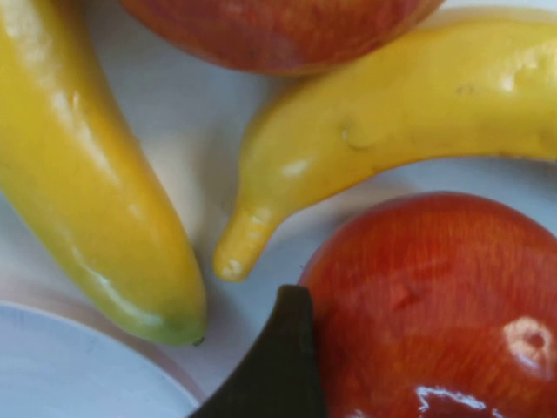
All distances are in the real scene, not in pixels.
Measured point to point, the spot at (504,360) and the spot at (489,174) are 8.2 centimetres apart.
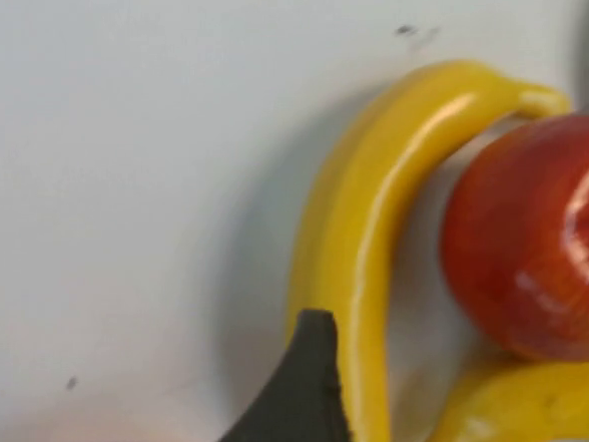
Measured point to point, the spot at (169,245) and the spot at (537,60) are 16.7 centimetres apart.
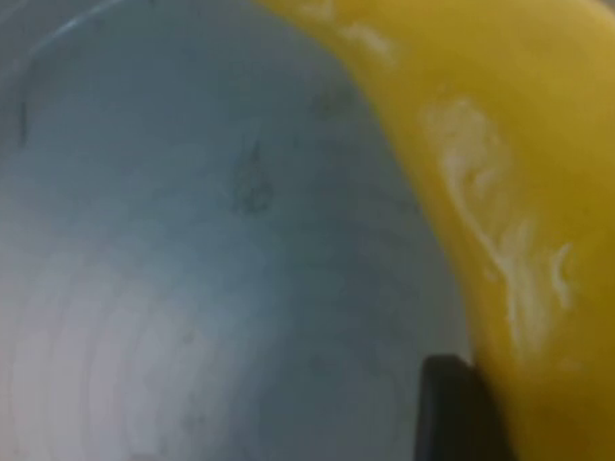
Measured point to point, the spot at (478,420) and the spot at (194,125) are 6.8 centimetres apart.
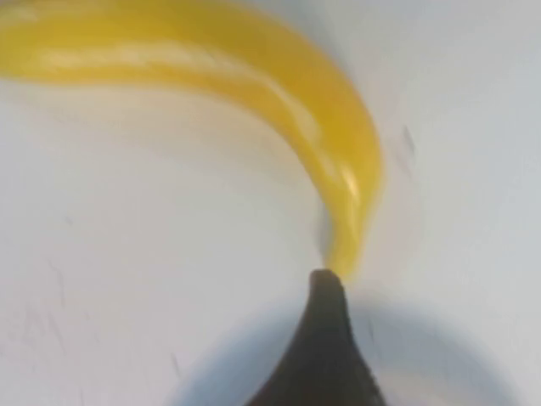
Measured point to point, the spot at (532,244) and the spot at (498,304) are 3.2 centimetres apart.
